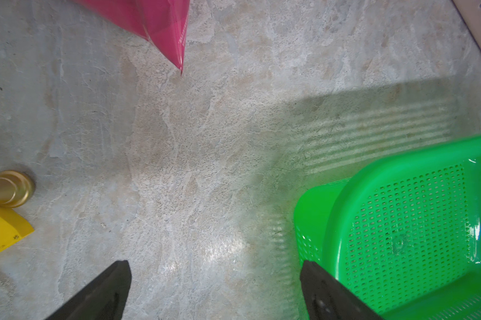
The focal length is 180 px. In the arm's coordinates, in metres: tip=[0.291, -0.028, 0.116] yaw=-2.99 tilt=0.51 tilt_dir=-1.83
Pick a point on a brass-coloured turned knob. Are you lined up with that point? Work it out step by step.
Brass-coloured turned knob: pixel (4, 189)
Where the gripper would land: (195, 211)
Offset right in the image ~ -0.154 m
Offset up in the image ~ 0.030 m
Image right, in the arm's axes = (cos(yaw), sin(yaw)) = (cos(-2.99), sin(-2.99)) = (-0.989, -0.151)
Image up, in the arm's axes = (-sin(yaw), cos(yaw)) = (0.151, -0.989)
Move = offset right * image right + offset up * image up = -0.154 * (-0.989, -0.151) + 0.030 * (0.151, -0.989) = (0.157, -0.006) m
Target = tip + move = (0.291, -0.028) + (0.157, -0.006) = (0.448, -0.034) m
Distance to move = sqrt(0.157**2 + (-0.006)**2) = 0.157 m
Lined up (within 0.02 m)? 0.157 >= 0.02, so no
